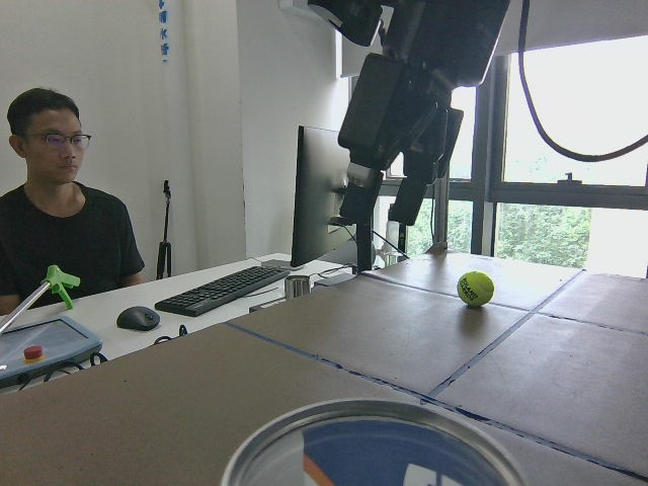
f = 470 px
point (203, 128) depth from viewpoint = 249.9 centimetres.
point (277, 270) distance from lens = 152.0 centimetres.
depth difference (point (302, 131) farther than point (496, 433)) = 53.4 centimetres.
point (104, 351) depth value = 94.0 centimetres.
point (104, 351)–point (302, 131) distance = 61.0 centimetres.
